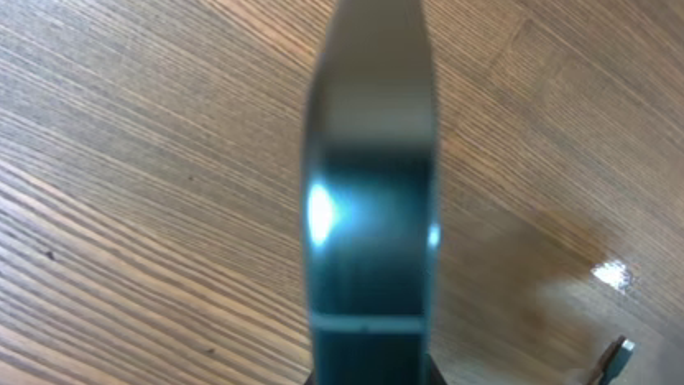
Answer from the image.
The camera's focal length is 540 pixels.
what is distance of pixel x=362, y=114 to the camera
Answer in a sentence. The z-distance from the camera to pixel x=362, y=114 is 5.1 cm.
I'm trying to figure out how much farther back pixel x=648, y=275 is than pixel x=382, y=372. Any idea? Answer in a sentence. Depth-wise, pixel x=648, y=275 exceeds pixel x=382, y=372 by 32.1 cm.
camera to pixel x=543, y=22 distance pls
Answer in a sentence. From the viewpoint of this photo, pixel x=543, y=22 is 31.7 cm away.
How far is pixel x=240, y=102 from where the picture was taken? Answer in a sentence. The camera's distance to pixel x=240, y=102 comes out to 29.4 cm.
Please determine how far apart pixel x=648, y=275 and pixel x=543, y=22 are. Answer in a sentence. The straight-line distance between pixel x=648, y=275 and pixel x=543, y=22 is 20.4 cm.
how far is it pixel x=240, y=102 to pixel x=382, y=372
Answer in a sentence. Pixel x=382, y=372 lies at a distance from pixel x=240, y=102 of about 25.4 cm.
